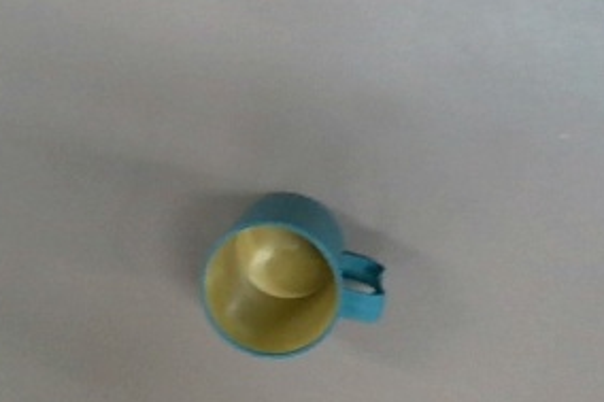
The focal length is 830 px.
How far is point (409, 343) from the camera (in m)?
0.567
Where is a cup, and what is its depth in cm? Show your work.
Position in the image: (281, 275)
Opposite edges: (234, 344), (341, 237)
Apparent span = √((341 − 234)² + (344 − 237)²) = 151 px
Physical span ≈ 9.4 cm
Distance from the camera = focal length × physical span ÷ apparent span = 830 × 9.4 ÷ 151 = 51.7 cm
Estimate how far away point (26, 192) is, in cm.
57.6
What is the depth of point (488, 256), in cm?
55.2
